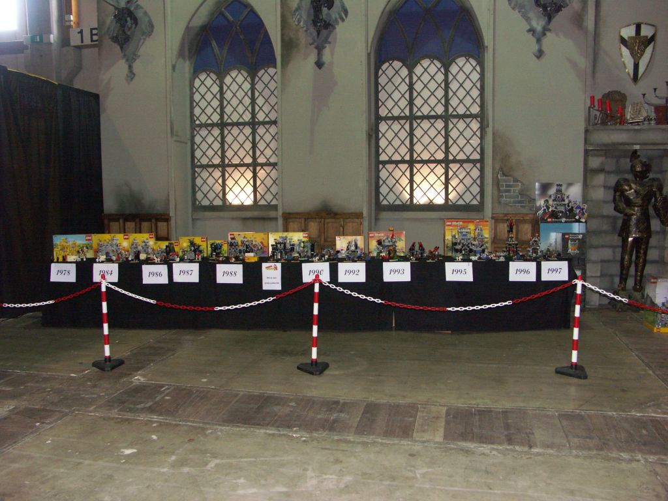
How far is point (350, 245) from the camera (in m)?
6.780
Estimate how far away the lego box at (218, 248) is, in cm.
693.0
